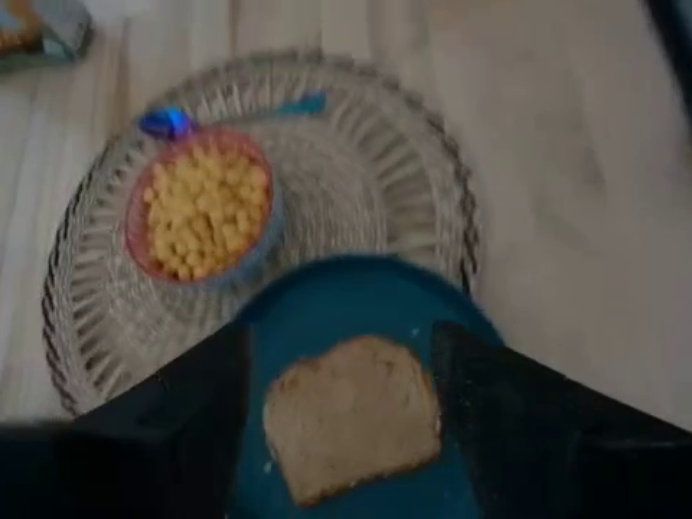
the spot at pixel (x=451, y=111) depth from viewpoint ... 367 millimeters
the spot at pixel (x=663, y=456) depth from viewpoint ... 50 millimeters
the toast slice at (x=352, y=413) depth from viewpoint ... 292 millimeters
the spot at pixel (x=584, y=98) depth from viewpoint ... 344 millimeters
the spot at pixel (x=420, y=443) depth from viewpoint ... 281 millimeters
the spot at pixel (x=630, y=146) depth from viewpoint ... 325 millimeters
